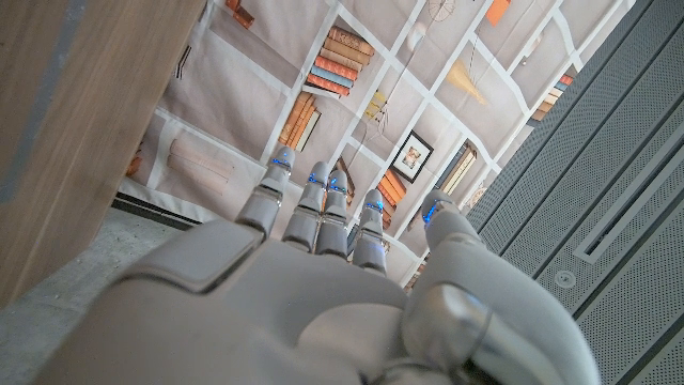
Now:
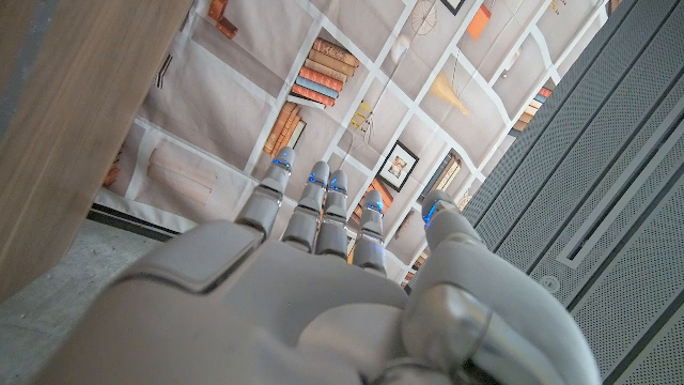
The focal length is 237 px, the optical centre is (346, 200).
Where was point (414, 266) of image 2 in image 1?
[426, 258]
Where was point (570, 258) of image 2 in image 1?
[587, 253]
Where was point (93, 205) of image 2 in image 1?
[117, 194]
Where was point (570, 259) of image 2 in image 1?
[587, 254]
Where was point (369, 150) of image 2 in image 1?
[382, 140]
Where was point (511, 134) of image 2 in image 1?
[529, 124]
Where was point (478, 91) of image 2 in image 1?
[495, 79]
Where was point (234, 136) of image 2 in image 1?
[250, 126]
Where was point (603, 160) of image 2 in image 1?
[625, 152]
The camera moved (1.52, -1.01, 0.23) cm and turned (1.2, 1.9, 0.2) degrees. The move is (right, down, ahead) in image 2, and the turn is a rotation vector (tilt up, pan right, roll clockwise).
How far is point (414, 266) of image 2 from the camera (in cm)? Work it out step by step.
Match in image 1: (426, 258)
Lens distortion: small
With the camera's turn undone = (426, 258) rotated by (-1.2, -1.9, -0.2) degrees = (418, 262)
Shift in x = 418 − 414 = 4 px, too small to triangulate
Depth ≈ 83.8 cm
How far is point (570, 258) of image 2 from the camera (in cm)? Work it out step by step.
Match in image 1: (587, 253)
Lens distortion: small
With the camera's turn undone = (587, 253) rotated by (-1.2, -1.9, -0.2) degrees = (573, 256)
Shift in x = 573 − 570 = 3 px, too small to triangulate
Depth ≈ 106.6 cm
